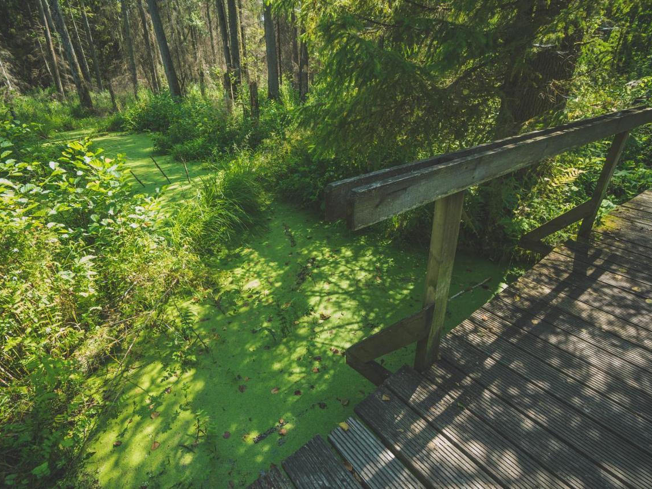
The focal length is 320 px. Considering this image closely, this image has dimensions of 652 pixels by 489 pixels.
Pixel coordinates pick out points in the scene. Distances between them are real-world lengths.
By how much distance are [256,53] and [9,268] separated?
2610 centimetres

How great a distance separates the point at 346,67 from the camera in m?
2.99

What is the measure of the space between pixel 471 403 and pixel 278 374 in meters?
1.50

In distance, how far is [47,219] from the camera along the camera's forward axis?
3.51m

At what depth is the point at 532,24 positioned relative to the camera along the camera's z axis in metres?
2.94

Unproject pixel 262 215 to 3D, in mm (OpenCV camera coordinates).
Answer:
(-1085, -498, 5452)

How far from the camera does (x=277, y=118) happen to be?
28.1 ft

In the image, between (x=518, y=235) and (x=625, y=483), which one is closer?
(x=625, y=483)

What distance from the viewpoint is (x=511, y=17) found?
10.8ft

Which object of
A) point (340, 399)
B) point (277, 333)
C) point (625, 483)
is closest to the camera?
point (625, 483)

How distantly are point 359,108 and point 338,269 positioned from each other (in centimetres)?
188

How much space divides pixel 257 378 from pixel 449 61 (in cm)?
322

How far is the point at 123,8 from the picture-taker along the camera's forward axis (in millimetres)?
16035

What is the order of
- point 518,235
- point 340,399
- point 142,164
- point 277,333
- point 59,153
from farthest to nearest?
point 142,164, point 59,153, point 518,235, point 277,333, point 340,399

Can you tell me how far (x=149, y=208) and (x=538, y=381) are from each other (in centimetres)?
394

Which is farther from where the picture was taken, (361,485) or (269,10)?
(269,10)

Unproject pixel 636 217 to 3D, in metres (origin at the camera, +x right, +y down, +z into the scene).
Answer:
(3.62, -0.32, 3.85)

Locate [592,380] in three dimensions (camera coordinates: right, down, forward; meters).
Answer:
(1.58, 0.81, 1.95)

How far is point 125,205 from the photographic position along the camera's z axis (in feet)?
11.9

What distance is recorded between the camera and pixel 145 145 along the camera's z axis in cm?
957

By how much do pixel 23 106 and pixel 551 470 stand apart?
19.9 m

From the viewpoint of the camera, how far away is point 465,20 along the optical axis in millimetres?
3759

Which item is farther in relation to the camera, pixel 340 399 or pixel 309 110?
pixel 309 110
